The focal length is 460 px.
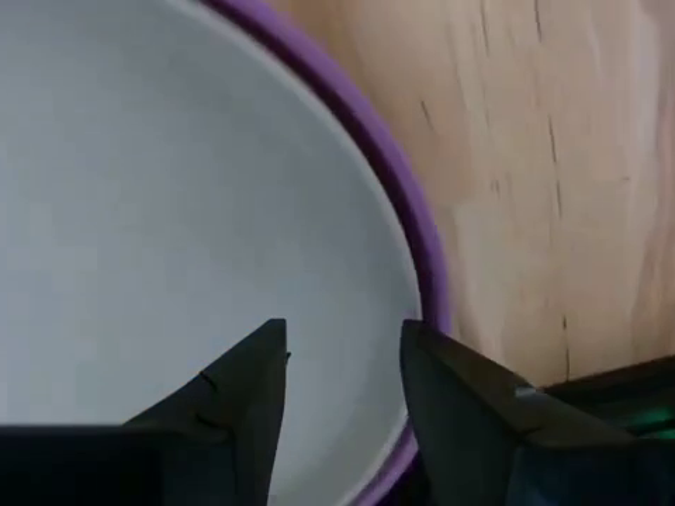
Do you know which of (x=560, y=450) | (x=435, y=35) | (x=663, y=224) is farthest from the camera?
(x=663, y=224)

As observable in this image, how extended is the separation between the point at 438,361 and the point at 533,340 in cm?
11.2

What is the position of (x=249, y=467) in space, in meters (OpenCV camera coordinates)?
(-0.012, 0.030, 0.063)

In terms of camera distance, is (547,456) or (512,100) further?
(512,100)

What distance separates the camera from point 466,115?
5.34 inches

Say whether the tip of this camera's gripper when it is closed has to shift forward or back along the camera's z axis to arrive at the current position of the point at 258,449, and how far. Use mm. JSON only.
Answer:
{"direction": "back", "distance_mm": 40}

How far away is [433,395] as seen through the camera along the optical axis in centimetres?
8.6

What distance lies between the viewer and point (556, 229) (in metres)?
0.157

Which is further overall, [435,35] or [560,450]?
[435,35]

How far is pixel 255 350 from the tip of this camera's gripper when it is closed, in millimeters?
32

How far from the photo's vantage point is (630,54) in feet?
0.433

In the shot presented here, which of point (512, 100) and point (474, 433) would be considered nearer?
point (474, 433)

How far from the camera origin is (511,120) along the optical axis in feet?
0.451

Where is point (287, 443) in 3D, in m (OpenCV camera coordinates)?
(-0.019, 0.070, 0.164)

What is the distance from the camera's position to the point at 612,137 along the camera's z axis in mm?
143

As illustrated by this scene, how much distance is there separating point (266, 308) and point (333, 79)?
0.241ft

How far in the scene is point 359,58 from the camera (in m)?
0.125

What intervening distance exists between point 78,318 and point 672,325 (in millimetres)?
225

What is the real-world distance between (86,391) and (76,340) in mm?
23

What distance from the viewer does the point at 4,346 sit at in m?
0.161

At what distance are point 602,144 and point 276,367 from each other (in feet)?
0.405

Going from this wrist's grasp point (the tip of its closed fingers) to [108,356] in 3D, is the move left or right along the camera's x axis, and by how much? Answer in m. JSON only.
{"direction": "left", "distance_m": 0.090}

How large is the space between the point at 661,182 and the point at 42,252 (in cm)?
20.5

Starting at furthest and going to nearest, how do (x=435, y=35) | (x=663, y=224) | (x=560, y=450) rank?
(x=663, y=224) → (x=435, y=35) → (x=560, y=450)

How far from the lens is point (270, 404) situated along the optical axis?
0.257 feet

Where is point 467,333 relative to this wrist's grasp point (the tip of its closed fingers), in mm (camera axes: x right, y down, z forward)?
(46, 11, 65)

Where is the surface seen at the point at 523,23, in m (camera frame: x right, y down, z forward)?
(0.050, -0.062, 0.125)
